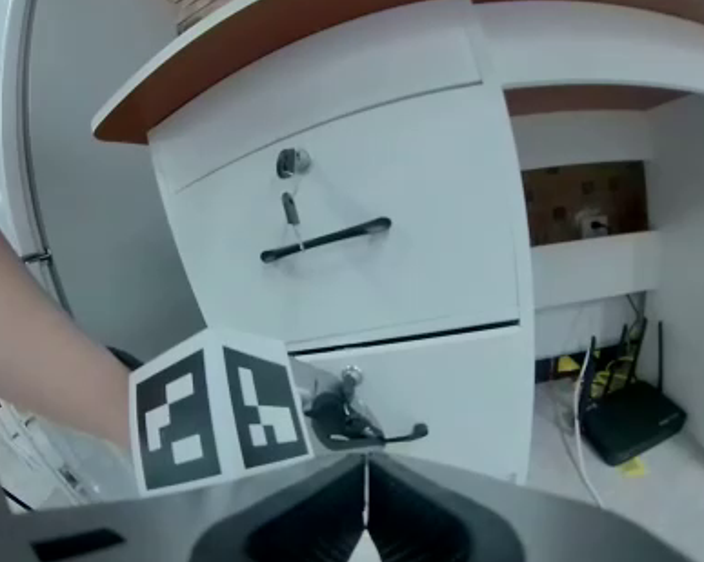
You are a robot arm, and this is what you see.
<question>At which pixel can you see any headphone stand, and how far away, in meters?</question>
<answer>I can't spot any headphone stand.</answer>
<question>Give the depth of the black handle at pixel (x=326, y=239) relative to the camera. (in meters)</question>
<answer>0.206 metres</answer>
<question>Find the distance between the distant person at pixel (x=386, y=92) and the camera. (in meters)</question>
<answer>I can't see the distant person here.</answer>
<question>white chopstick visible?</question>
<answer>no</answer>
